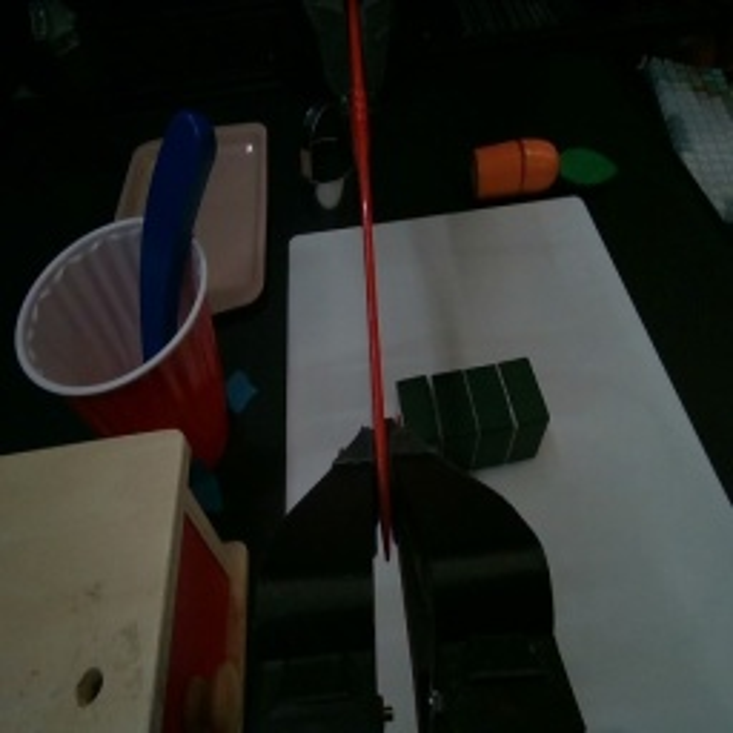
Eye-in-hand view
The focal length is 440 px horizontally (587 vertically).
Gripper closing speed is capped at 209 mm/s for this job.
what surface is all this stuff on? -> a dark tabletop
how far is it the white cutting board at (545, 287) to the dark green sushi roll at (476, 410)
Answer in centimetres. Answer in a sentence. -> The distance is about 13.8 centimetres.
distance from camera to the spot at pixel (674, 442) in centimetres? Answer in a sentence. -> It's about 27.9 centimetres away.
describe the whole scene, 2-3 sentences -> A black gripper holds a thin red item above a white board that has a dark green segmented block on it. To the left are a red cup with a blue handle-like object in it, a pinkish tray and a wooden box with a red side. An orange carrot-like toy with a green leaf sits past the board's far edge, and the lighting is dim.
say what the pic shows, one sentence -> A dim wrist-camera view of a black gripper holding a thin red object over a white board, with a dark green segmented block on the board and a red cup off to the left.
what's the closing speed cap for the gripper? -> The gripper closing speed is capped at 209 mm/s.
